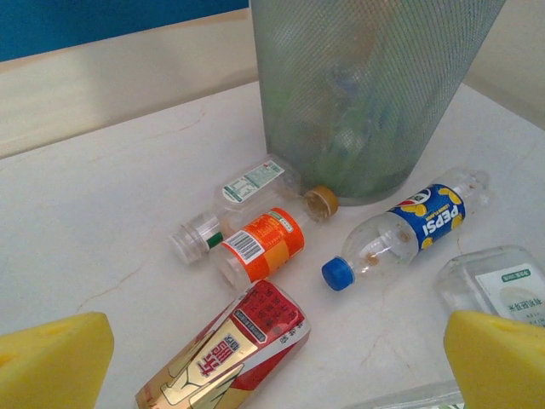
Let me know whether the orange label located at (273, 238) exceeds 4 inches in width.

No

